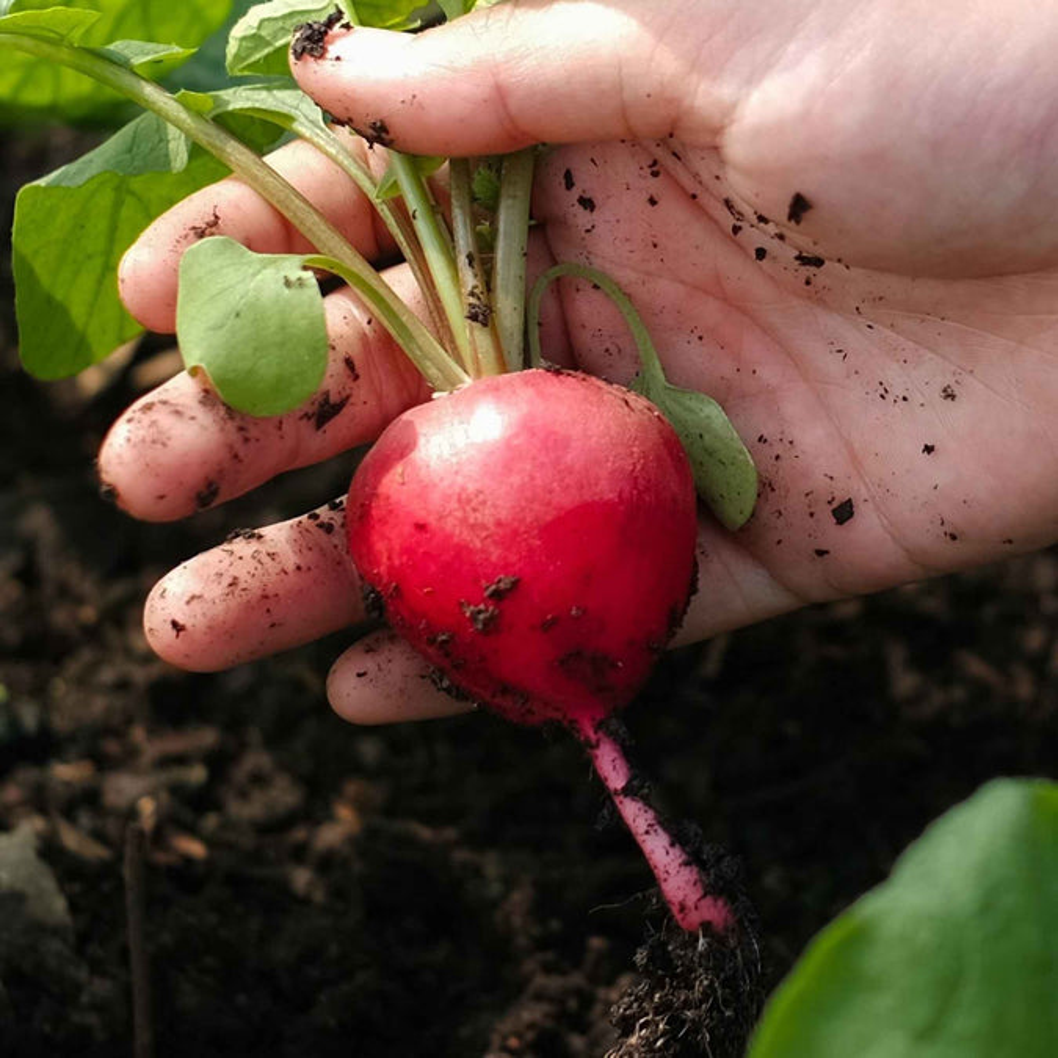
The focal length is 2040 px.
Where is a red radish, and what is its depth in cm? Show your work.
Pixel: (539, 563)
Opposite edges: (460, 389), (718, 930)
Apparent size = √((718 − 460)² + (930 − 389)²) = 599 px
Physical size ≈ 9.4 cm
Distance from the camera = focal length × physical size ÷ apparent size = 2040 × 9.4 ÷ 599 = 32.0 cm
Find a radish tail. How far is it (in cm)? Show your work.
Pixel: (657, 839)
Opposite edges: (580, 721), (717, 933)
Apparent size = √((717 − 580)² + (933 − 721)²) = 252 px
Physical size ≈ 3.9 cm
Distance from the camera = focal length × physical size ÷ apparent size = 2040 × 3.9 ÷ 252 = 31.6 cm
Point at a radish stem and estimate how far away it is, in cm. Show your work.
Pixel: (513, 254)
Opposite edges: (508, 370), (518, 151)
Apparent size = √((518 − 508)² + (370 − 151)²) = 219 px
Physical size ≈ 3.7 cm
Distance from the camera = focal length × physical size ÷ apparent size = 2040 × 3.7 ÷ 219 = 34.5 cm
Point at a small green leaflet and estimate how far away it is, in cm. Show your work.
Pixel: (116, 220)
Opposite edges: (19, 329), (245, 85)
Apparent size = √((245 − 19)² + (329 − 85)²) = 333 px
Physical size ≈ 6.1 cm
Distance from the camera = focal length × physical size ÷ apparent size = 2040 × 6.1 ÷ 333 = 37.4 cm
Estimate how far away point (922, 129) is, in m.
0.315
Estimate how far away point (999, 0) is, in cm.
31.9
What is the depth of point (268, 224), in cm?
36.3
